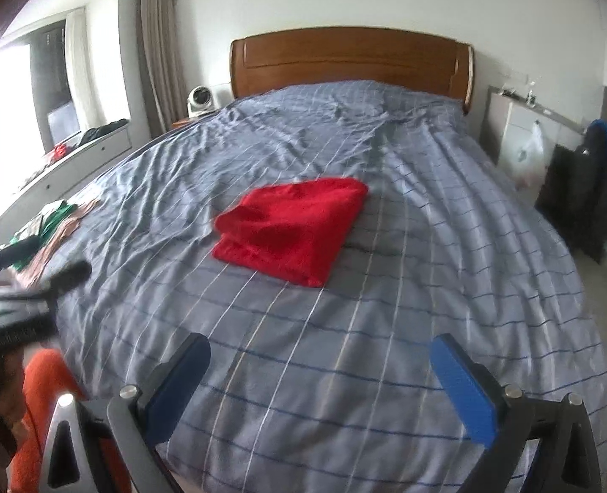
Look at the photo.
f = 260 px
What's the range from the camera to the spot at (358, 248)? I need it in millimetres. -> 390
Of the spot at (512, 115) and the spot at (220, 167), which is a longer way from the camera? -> spot at (512, 115)
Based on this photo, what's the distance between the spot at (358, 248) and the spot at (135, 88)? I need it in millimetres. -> 2545
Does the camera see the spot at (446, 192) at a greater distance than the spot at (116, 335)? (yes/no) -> Yes
